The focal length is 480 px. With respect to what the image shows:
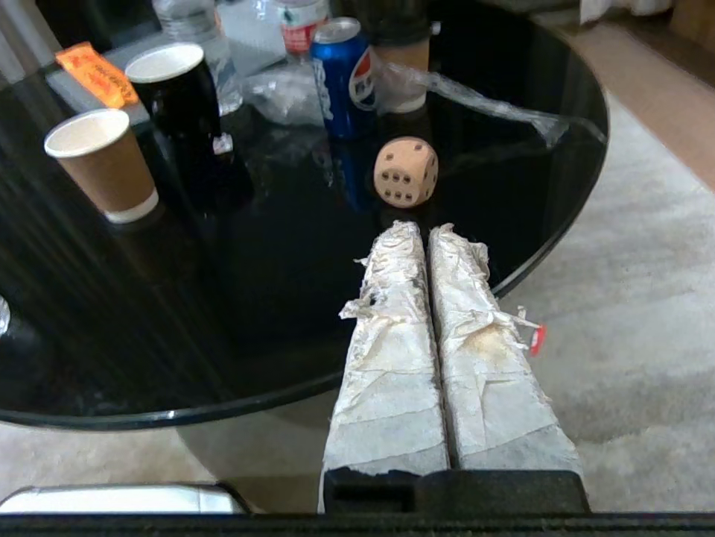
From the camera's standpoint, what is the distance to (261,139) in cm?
61.1

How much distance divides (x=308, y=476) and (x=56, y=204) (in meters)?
0.512

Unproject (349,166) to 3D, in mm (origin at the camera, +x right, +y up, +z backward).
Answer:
(-8, 114, -542)

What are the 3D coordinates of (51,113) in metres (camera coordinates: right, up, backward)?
(-0.461, 0.233, -0.743)

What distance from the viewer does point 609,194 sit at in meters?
1.045

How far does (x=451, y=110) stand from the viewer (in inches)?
23.29

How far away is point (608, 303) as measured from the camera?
0.855m

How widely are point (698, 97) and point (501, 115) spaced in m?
1.124

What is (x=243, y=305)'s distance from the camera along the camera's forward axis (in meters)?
0.425

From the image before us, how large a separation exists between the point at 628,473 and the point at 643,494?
30mm

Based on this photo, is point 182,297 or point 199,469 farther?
point 199,469

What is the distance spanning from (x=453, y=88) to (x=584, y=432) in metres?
0.543

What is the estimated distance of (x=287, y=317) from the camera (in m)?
0.407

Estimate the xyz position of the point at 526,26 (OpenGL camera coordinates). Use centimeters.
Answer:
(25.3, 36.2, -70.4)

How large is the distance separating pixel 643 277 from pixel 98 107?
980mm

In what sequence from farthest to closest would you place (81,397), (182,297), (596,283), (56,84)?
(596,283) > (56,84) > (182,297) > (81,397)

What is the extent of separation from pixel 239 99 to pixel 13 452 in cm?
73.1

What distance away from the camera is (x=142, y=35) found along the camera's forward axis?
91.2 cm

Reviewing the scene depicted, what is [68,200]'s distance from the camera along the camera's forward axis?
581 mm

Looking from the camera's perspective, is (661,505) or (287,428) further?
(287,428)

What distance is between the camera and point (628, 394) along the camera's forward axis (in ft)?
2.421

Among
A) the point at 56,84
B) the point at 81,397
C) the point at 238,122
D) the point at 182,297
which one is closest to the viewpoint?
the point at 81,397

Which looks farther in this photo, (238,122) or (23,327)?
(238,122)
